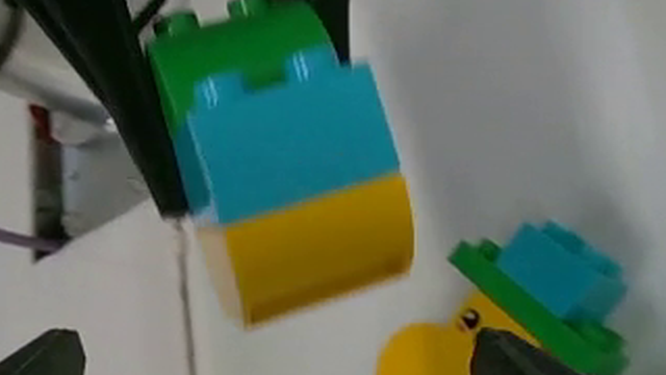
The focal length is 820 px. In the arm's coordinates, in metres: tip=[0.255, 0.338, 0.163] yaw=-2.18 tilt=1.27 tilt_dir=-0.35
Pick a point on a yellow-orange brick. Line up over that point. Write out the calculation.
Yellow-orange brick: pixel (309, 244)
Where the gripper would land: (276, 351)
Gap right in the image ≈ 0.016 m
Gap up in the image ≈ 0.014 m
Image right, in the arm's axes = (cos(yaw), sin(yaw)) = (cos(-2.18), sin(-2.18)) = (-0.572, -0.820)
Image up, in the arm's axes = (-sin(yaw), cos(yaw)) = (0.820, -0.572)
Move = gap right × image right + gap up × image up = 0.016 × (-0.572, -0.820) + 0.014 × (0.820, -0.572) = (0.002, -0.021) m
Target = tip + move = (0.255, 0.338) + (0.002, -0.021) = (0.257, 0.317) m
Length of the move = √(0.002² + (-0.021)²) = 0.021 m
Lined up to begin with (within 0.02 m)? 0.021 ≥ 0.02, so no
